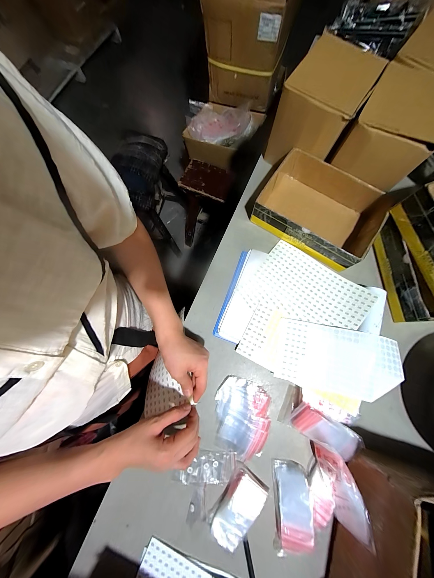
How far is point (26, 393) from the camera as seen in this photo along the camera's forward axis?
0.600 ft

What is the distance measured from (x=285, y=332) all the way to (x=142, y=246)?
0.336 m

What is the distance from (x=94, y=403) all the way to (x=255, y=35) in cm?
123.7

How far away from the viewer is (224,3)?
0.675 m

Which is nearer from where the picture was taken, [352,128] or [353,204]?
[352,128]

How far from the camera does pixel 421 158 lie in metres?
0.340

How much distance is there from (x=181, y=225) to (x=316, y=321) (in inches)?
46.18

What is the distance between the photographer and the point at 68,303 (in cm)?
19.6

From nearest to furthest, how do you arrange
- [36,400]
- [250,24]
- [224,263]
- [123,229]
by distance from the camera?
[36,400] < [123,229] < [224,263] < [250,24]

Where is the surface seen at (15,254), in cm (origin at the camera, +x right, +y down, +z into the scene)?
(-15.8, -2.7, 15.1)

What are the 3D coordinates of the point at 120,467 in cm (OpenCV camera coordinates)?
(-14.1, 26.0, 28.1)

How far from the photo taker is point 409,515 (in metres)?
0.257

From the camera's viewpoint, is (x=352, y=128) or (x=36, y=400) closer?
(x=36, y=400)

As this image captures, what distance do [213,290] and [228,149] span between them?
71.6cm

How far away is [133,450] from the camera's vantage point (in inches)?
11.15

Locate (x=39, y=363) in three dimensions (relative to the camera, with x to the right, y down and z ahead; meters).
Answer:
(-0.165, 0.069, 0.179)

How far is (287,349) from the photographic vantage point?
1.329 ft

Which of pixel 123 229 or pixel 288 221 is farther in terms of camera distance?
pixel 288 221

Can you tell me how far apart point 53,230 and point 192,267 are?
121.6 centimetres

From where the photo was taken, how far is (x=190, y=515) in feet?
1.165

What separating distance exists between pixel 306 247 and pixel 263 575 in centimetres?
61.8

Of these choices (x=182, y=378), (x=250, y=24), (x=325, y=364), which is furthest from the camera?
(x=250, y=24)

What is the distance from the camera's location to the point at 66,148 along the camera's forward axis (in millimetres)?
180
